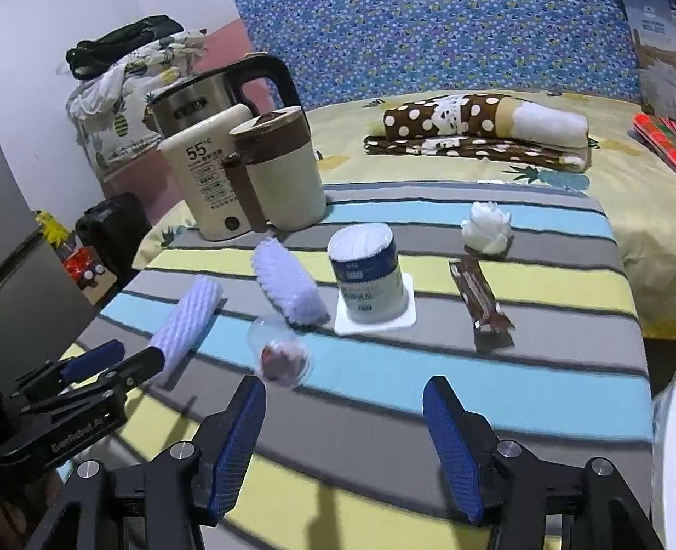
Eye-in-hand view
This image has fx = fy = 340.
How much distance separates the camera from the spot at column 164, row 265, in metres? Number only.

0.433

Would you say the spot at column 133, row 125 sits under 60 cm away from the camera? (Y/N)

N

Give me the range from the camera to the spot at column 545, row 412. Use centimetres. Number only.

15.2

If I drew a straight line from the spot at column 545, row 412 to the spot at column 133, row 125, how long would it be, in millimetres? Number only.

1250

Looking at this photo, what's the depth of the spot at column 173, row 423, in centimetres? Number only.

21.5

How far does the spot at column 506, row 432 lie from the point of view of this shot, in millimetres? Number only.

152

